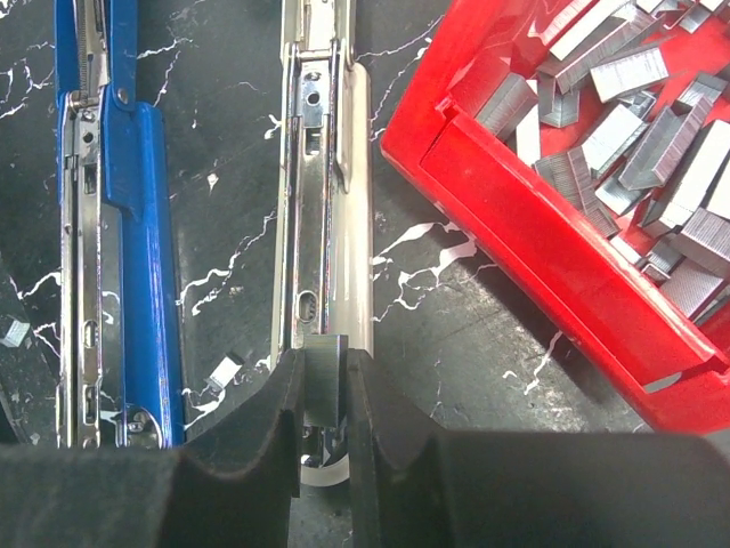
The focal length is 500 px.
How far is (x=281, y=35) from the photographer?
19.8 cm

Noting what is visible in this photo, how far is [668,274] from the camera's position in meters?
0.166

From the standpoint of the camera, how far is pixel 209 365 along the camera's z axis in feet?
0.606

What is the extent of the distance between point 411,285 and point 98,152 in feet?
0.397

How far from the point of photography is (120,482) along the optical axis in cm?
3.4

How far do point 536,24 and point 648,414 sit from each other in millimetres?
126

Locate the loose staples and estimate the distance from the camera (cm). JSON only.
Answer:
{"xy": [698, 150], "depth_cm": 16.0}

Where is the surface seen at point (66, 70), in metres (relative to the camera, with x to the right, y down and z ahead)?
(-0.113, -0.077, 0.180)

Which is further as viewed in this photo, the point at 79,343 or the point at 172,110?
the point at 172,110

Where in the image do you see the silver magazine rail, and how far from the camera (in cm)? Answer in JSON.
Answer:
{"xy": [323, 218], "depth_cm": 16.4}

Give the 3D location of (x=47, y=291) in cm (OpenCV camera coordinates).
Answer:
(-13.2, 0.7, 19.6)

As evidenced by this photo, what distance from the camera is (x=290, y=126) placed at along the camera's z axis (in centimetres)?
16.6

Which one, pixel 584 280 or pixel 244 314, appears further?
pixel 244 314

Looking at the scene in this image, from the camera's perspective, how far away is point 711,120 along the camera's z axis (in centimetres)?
17.2

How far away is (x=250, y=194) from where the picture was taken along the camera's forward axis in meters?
0.191

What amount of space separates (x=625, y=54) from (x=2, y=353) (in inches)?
10.44

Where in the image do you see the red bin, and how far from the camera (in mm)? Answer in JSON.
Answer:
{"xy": [546, 244], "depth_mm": 139}

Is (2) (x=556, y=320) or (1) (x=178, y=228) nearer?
(2) (x=556, y=320)

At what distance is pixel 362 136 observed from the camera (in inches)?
7.12

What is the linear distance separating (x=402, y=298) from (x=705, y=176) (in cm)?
10.2
